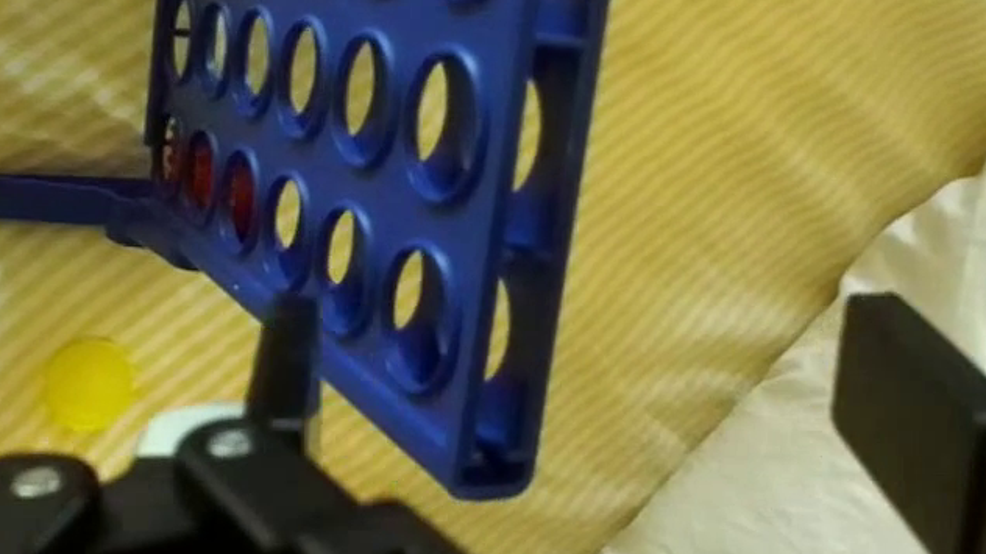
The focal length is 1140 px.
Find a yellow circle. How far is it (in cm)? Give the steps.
Location: (85, 378)
Opposite edges: (41, 385), (133, 385)
Size in pixels = 133 - 41 = 92 px
Real size: about 3.1 cm
Distance from the camera = focal length * real size / size in pixels = 1140 * 3.1 / 92 = 38.4 cm
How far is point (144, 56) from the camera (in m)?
0.39
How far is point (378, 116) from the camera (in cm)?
21.8
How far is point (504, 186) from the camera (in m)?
0.18
